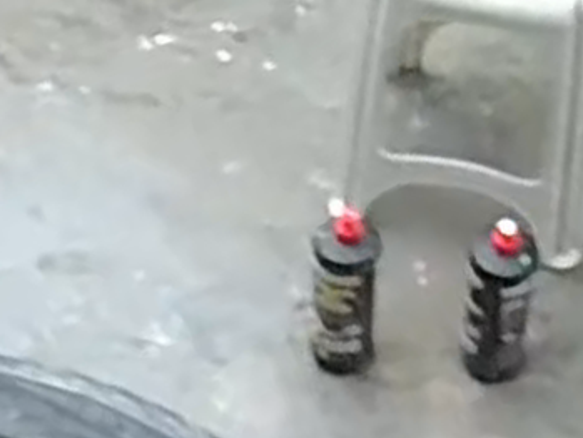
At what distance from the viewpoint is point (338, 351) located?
165.6cm

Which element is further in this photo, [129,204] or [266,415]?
[129,204]

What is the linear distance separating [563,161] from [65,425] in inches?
45.30

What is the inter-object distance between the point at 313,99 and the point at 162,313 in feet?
1.439

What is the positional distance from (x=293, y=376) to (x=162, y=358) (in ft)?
0.617

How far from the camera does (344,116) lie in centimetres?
196.2

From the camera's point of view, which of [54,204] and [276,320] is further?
[54,204]

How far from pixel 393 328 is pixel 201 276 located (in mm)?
284

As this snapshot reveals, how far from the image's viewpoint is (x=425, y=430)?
1.661 metres

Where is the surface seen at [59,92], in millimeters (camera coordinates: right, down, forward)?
(-371, -203, 2097)

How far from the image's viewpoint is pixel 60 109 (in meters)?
2.083

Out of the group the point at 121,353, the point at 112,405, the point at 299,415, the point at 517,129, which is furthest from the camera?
the point at 517,129

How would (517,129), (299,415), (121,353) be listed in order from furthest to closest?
(517,129), (121,353), (299,415)

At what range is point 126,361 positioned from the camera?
1784 millimetres

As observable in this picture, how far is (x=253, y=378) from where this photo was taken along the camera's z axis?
173.8 cm

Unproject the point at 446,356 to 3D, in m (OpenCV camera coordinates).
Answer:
(0.207, 0.184, 1.699)

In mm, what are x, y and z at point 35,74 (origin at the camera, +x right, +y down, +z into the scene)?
(-414, -236, 2130)

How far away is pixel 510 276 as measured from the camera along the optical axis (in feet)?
4.981

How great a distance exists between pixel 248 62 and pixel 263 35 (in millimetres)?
55

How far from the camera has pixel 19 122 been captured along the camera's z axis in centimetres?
207.2

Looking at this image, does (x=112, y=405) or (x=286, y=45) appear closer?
(x=112, y=405)

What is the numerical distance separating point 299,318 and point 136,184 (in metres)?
0.386

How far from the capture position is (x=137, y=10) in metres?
2.208
